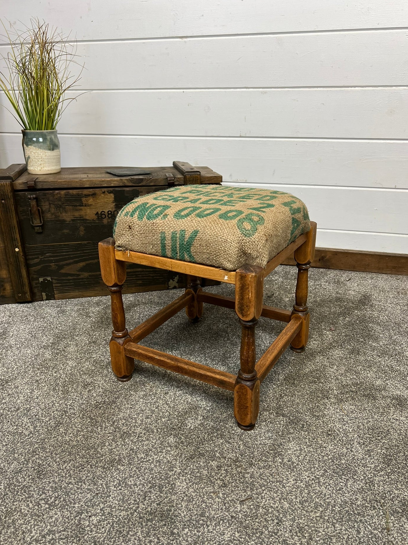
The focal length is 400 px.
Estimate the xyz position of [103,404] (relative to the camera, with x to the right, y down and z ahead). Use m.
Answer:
(-0.23, 0.30, 0.92)

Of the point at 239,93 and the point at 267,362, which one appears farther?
the point at 239,93

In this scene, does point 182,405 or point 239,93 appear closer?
point 182,405

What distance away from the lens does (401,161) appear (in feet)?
5.04

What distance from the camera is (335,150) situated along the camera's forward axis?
158 cm

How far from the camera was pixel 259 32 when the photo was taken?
4.86ft

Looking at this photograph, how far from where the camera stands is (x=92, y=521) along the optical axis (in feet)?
2.15

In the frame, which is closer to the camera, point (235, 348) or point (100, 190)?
point (235, 348)

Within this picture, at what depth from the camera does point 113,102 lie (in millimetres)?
1645

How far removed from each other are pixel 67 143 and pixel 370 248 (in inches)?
53.6

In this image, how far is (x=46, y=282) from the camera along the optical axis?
55.5 inches

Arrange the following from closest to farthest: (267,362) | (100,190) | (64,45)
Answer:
(267,362)
(100,190)
(64,45)

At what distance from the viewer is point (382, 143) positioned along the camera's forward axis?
1531 millimetres

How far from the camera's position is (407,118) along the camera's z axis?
1480 mm

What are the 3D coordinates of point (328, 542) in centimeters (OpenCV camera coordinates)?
(19, 41, 62)

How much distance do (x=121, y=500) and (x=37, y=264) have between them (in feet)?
3.03

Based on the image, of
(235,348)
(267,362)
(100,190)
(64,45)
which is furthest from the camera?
(64,45)

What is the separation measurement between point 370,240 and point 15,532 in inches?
60.0

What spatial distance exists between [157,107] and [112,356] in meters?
1.09

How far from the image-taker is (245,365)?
0.80m

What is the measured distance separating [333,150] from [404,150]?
0.26 metres

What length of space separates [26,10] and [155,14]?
530 mm

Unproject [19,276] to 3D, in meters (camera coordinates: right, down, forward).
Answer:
(-0.63, 0.01, 1.38)
